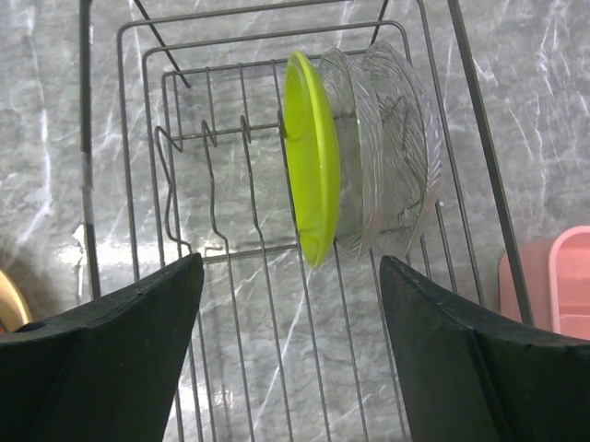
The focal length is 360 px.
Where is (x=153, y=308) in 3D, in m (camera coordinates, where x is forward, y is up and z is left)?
(0.101, -0.025, 0.041)

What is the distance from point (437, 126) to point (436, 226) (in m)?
0.157

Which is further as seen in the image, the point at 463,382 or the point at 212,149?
the point at 212,149

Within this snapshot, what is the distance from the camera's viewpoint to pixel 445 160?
346mm

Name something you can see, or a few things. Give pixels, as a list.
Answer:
- green plate (312, 157)

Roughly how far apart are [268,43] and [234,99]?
6.8 centimetres

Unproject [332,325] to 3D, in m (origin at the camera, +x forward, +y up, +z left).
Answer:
(0.324, -0.095, -0.027)

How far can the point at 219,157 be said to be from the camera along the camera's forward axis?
341 mm

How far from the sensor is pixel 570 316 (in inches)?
12.84

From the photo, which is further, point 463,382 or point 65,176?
point 65,176

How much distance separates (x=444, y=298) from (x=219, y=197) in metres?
0.269

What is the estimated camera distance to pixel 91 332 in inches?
2.87

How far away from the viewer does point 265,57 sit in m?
0.356

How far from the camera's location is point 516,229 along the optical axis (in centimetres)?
33.9

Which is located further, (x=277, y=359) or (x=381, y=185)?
(x=277, y=359)

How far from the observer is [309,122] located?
0.208 meters

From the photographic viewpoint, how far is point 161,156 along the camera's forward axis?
1.114 feet

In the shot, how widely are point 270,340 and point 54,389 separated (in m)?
0.270
